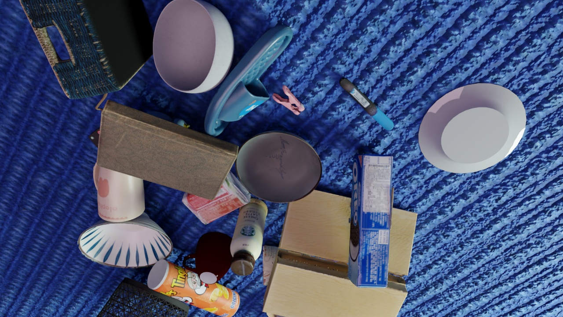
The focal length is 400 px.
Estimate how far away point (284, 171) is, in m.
0.69
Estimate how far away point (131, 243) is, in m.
0.78
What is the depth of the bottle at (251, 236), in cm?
74.8
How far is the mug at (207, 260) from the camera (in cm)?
84.9
